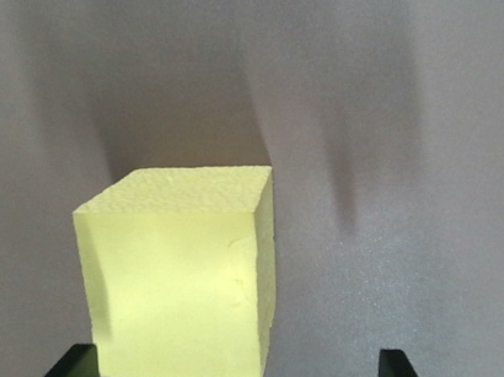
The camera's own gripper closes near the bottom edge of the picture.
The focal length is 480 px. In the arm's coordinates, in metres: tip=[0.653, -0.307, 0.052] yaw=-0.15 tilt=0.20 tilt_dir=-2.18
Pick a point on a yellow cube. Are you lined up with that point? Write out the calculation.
Yellow cube: at (181, 275)
Where the gripper would land: (239, 373)
Offset right in the image ≈ -0.018 m
Offset up in the image ≈ 0.037 m
Image right, in the arm's axes = (cos(yaw), sin(yaw)) = (cos(-0.15), sin(-0.15)) = (0.989, -0.149)
Image up, in the arm's axes = (-sin(yaw), cos(yaw)) = (0.149, 0.989)
Move = offset right * image right + offset up * image up = -0.018 * (0.989, -0.149) + 0.037 * (0.149, 0.989) = (-0.012, 0.039) m
New position = tip + move = (0.653, -0.307) + (-0.012, 0.039) = (0.641, -0.268) m
Length of the move = sqrt((-0.012)^2 + 0.039^2) = 0.041 m
Lined up (within 0.02 m)? 0.041 >= 0.02, so no
